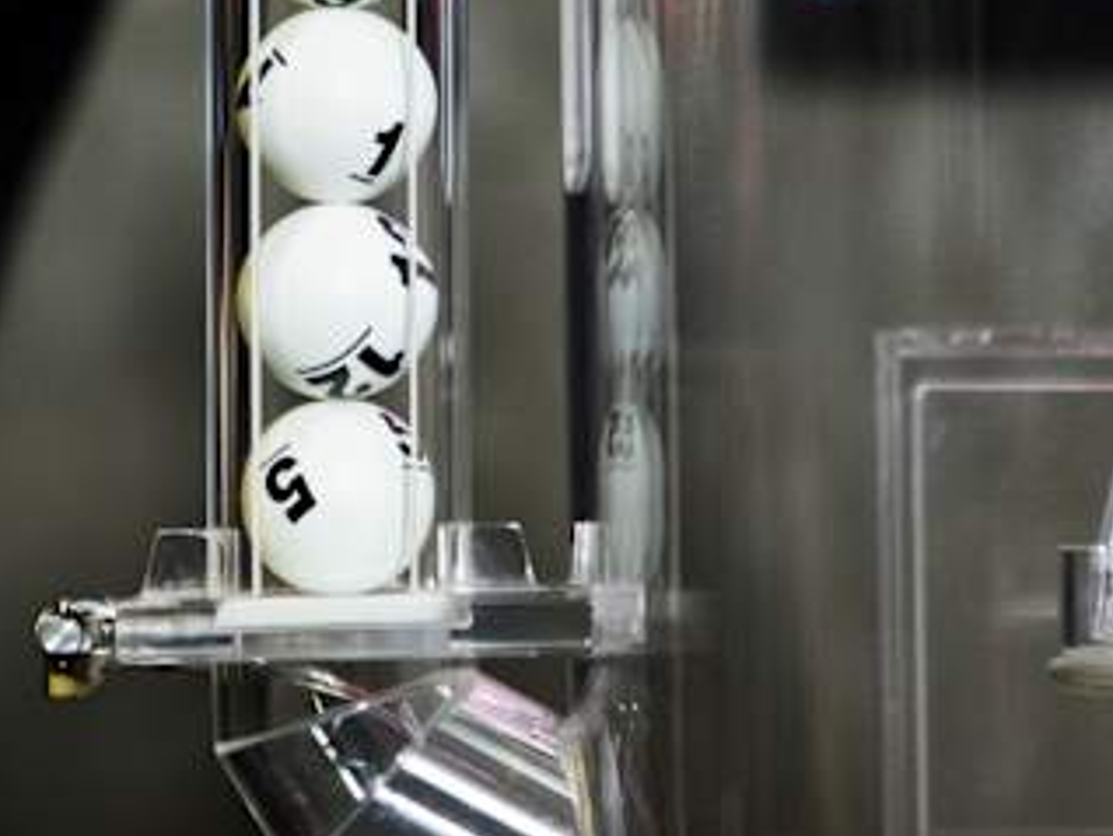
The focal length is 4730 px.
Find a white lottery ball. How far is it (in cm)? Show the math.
Location: (337, 103)
Opposite edges: (239, 96), (435, 113)
Apparent size = √((435 - 239)² + (113 - 96)²) = 197 px
True size ≈ 4.0 cm
Distance from the camera = focal length × true size / apparent size = 4730 × 4.0 / 197 = 96.0 cm
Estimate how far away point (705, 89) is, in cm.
87.9
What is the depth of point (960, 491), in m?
0.825
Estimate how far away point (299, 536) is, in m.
0.942
